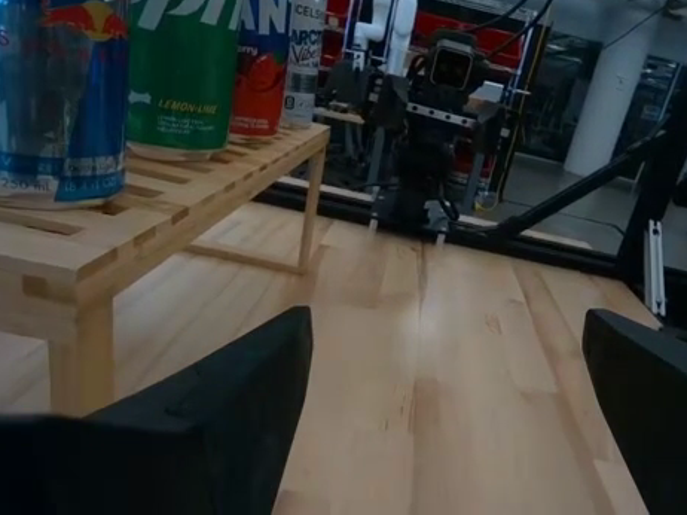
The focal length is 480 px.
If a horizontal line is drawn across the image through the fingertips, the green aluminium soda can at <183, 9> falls above it.
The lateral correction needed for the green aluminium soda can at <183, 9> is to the left.
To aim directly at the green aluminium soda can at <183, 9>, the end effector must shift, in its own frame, up.
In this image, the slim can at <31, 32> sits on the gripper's left.
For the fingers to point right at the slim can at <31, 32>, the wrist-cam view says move up.
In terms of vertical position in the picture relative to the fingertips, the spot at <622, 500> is further down.
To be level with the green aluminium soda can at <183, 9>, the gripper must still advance 15.6 cm.
